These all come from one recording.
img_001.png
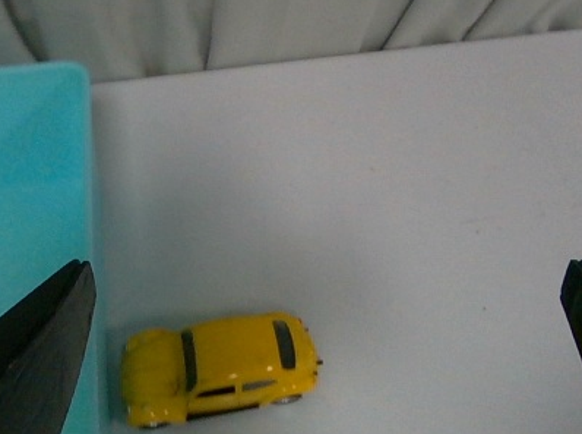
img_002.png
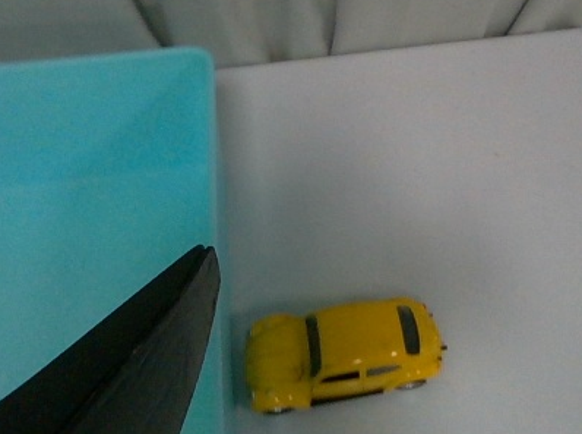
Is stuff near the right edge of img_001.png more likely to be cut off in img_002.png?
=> yes
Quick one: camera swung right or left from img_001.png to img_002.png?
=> left
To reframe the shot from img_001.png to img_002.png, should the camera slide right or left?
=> left
